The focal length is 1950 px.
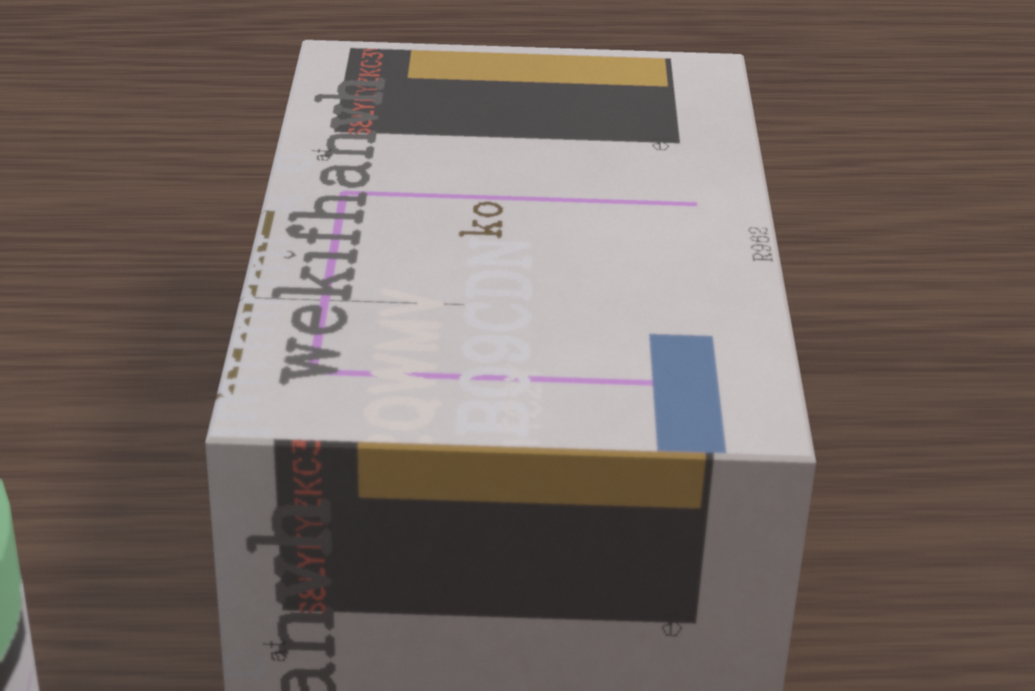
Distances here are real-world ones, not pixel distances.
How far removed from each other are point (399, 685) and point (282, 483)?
5.1cm

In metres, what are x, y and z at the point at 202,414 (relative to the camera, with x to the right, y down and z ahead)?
(-0.073, 0.016, 0.450)

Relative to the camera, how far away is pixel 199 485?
42.8cm

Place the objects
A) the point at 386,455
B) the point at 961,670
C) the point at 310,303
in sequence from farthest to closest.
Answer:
the point at 961,670 → the point at 310,303 → the point at 386,455

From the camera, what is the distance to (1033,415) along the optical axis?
0.459m

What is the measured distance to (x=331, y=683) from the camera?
14.16 inches

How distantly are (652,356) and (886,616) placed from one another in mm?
88

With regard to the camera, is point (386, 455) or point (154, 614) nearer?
point (386, 455)

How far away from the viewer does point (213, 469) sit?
0.332 meters

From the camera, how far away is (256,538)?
340 millimetres

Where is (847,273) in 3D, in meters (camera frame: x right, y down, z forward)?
(0.086, -0.019, 0.508)

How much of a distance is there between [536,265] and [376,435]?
6.1cm

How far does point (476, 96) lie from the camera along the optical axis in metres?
0.433

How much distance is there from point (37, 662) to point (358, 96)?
0.140 m

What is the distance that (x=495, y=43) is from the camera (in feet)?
2.013

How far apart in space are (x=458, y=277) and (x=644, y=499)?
0.064m

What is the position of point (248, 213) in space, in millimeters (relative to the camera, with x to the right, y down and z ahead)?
(-72, -35, 524)

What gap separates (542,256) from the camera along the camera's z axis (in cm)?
37.9

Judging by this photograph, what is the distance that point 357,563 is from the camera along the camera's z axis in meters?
0.343

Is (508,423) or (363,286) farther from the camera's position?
(363,286)

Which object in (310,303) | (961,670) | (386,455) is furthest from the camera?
(961,670)

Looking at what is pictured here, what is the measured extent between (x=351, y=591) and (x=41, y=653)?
76 millimetres

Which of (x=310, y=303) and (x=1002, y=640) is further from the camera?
(x=1002, y=640)
